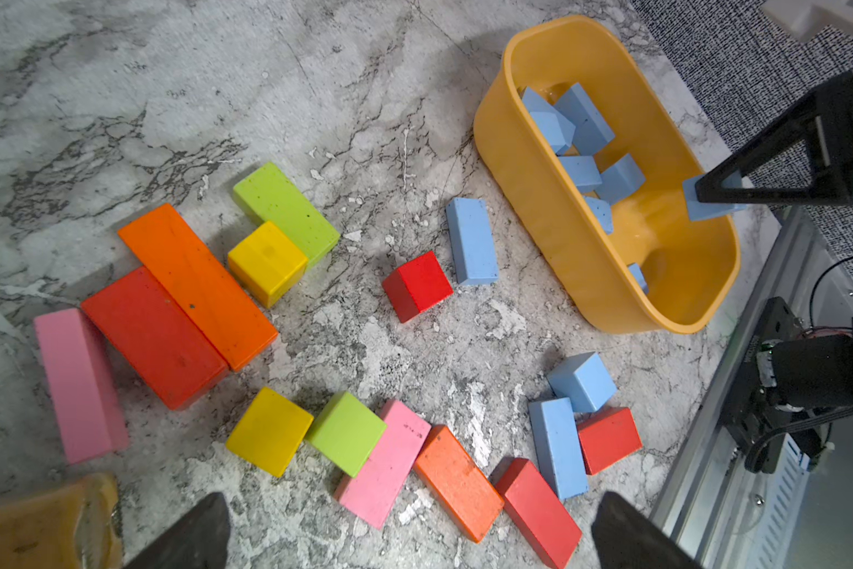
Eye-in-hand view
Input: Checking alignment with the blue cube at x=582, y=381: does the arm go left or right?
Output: right
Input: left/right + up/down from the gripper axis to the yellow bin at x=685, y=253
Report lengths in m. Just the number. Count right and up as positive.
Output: 0.260, -0.031
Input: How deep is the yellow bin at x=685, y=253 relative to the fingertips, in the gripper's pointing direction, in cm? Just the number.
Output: 26.1
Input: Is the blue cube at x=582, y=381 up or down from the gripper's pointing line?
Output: down
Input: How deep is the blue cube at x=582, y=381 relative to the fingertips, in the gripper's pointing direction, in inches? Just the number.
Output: 5.5
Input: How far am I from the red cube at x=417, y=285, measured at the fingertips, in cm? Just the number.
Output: 14.0
